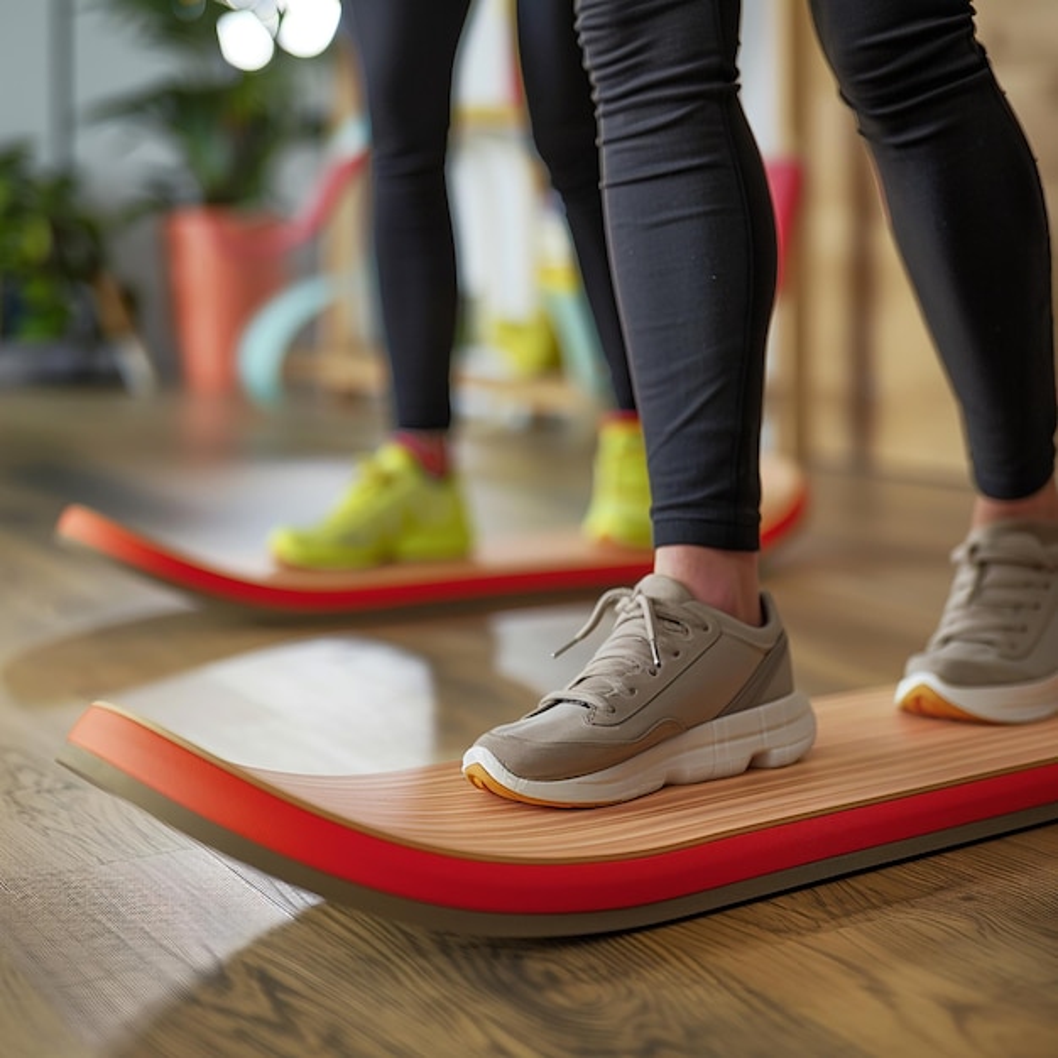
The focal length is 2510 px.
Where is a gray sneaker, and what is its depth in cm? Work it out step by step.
Pixel: (653, 707)
Opposite edges: (467, 774), (788, 659)
Size in the image = √((788 − 467)² + (774 − 659)²) = 341 px
True size ≈ 26.8 cm
Distance = focal length × true size ÷ size in the image = 2510 × 26.8 ÷ 341 = 197.3 cm
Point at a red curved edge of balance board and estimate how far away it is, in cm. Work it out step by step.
Pixel: (401, 578)
Opposite edges: (61, 538), (801, 518)
Size in the image = √((801 − 61)² + (538 − 518)²) = 740 px
True size ≈ 81.0 cm
Distance = focal length × true size ÷ size in the image = 2510 × 81.0 ÷ 740 = 274.7 cm
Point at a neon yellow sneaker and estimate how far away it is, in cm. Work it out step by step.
Pixel: (382, 519)
Opposite edges: (271, 550), (462, 497)
Size in the image = √((462 − 271)² + (550 − 497)²) = 198 px
True size ≈ 22.3 cm
Distance = focal length × true size ÷ size in the image = 2510 × 22.3 ÷ 198 = 282.7 cm
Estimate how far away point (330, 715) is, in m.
2.321
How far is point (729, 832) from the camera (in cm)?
190.3
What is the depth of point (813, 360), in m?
4.120
